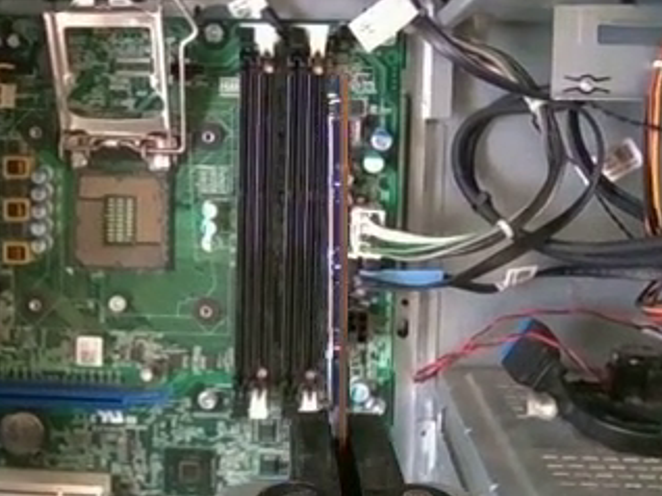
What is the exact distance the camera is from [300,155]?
1.119ft

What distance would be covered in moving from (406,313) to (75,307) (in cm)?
14.5

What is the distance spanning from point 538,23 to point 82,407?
255 mm

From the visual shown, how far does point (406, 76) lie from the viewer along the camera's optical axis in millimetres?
351

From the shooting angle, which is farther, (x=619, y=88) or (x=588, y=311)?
(x=588, y=311)

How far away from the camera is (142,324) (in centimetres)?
35.8

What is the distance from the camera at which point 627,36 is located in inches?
11.74

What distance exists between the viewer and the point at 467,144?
0.355m

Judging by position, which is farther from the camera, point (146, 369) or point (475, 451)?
point (146, 369)

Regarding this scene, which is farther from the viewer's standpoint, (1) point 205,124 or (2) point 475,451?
(1) point 205,124

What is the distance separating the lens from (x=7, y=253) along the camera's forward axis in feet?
1.135

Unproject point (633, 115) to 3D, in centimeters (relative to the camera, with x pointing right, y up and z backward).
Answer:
(12.6, 5.5, -34.5)

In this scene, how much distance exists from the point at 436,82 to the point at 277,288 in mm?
110

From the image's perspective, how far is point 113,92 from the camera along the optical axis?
342 mm

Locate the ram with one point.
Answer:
(338,303)

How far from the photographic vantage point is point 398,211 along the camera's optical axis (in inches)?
14.02

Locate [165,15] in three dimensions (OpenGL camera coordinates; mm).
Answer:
(-67, 93, -322)

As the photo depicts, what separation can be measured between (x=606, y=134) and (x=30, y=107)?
243 mm
